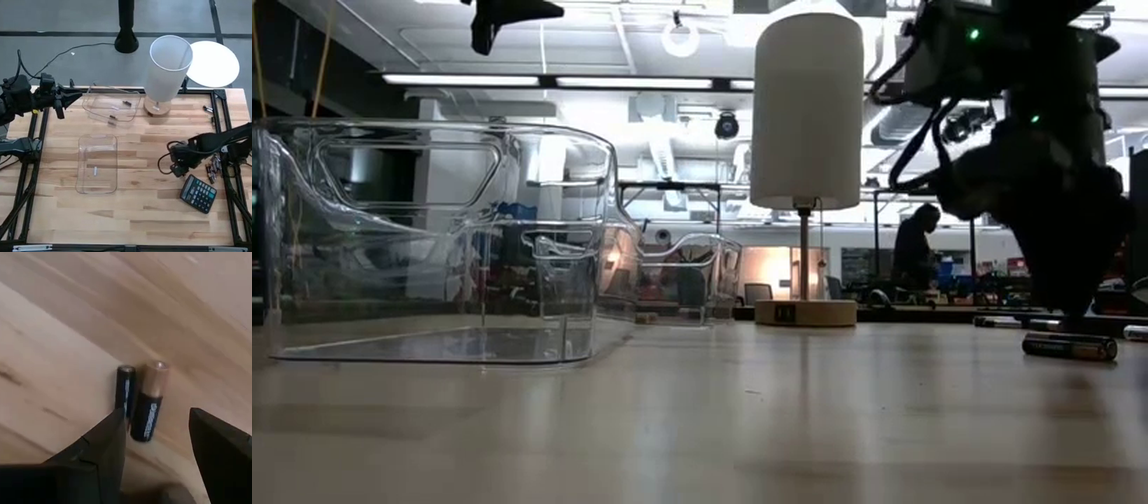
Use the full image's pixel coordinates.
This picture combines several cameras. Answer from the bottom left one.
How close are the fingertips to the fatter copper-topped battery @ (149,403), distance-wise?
Around 0.022 m to the fatter copper-topped battery @ (149,403).
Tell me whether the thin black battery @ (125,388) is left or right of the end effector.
left
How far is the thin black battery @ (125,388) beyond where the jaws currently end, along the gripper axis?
About 0.025 m.
